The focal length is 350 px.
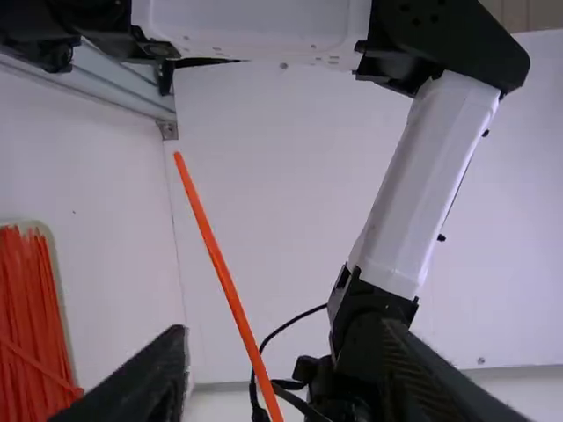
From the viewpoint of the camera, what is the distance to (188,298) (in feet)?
2.766

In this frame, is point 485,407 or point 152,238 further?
point 152,238

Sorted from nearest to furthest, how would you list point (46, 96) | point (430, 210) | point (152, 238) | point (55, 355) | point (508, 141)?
point (430, 210)
point (55, 355)
point (46, 96)
point (152, 238)
point (508, 141)

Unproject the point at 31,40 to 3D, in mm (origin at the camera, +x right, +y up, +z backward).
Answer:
(-240, 167, -326)

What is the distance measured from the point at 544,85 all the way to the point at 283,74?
0.568 metres

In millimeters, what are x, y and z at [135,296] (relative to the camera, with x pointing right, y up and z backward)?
(-264, -147, -618)

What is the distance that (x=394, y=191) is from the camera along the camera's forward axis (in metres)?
0.274

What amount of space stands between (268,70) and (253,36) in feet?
1.732

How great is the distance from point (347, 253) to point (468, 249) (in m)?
0.281

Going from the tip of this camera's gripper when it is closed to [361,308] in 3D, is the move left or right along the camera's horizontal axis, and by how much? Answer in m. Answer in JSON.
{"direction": "right", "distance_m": 0.061}

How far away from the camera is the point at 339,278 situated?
322 mm

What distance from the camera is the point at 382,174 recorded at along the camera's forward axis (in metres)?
0.785

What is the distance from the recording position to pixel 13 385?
34.4cm

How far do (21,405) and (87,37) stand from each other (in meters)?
0.367

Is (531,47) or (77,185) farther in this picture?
(531,47)

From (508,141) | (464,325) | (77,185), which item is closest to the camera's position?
(77,185)

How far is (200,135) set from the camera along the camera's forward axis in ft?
2.594

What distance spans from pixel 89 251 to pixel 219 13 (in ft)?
1.261

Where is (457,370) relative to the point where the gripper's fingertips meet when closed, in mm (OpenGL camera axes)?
(33, 5, 29)

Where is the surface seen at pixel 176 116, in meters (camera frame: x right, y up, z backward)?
(-0.243, 0.226, -0.787)

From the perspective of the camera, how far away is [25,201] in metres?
0.387

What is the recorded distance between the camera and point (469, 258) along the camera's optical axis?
0.799m

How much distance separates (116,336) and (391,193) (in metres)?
0.490

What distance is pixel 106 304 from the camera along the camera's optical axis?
52.7 cm

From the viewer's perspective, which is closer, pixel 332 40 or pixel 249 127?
pixel 332 40

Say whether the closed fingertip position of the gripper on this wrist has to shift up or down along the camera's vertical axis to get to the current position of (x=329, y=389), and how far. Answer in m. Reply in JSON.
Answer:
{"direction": "down", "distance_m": 0.106}

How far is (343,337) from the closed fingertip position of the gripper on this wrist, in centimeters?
19.5
